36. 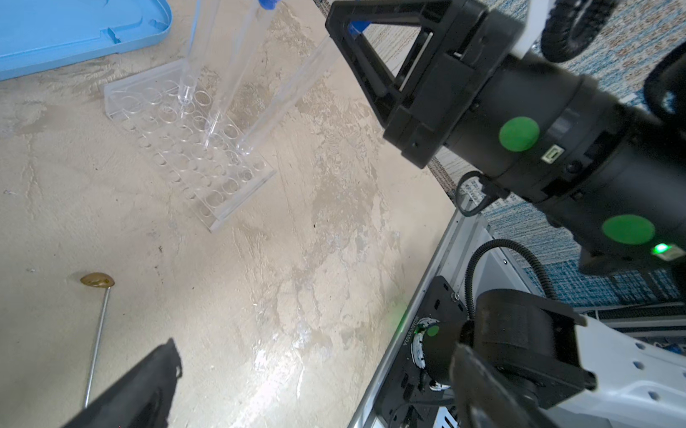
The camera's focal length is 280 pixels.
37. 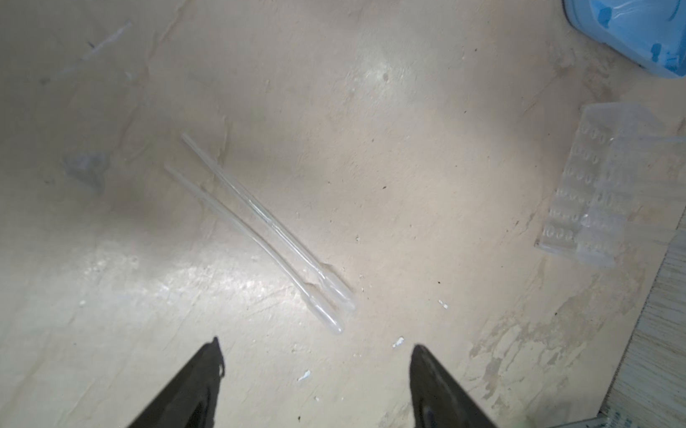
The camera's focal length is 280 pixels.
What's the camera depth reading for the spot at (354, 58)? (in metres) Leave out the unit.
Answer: 0.157
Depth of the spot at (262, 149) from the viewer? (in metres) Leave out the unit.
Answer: 0.143
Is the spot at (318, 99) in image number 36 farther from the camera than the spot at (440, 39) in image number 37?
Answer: Yes
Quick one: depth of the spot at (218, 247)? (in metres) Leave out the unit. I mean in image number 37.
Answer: 0.143
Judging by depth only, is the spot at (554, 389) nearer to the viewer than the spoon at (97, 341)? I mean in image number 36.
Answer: No
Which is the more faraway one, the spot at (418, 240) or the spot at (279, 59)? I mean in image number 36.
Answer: spot at (418, 240)
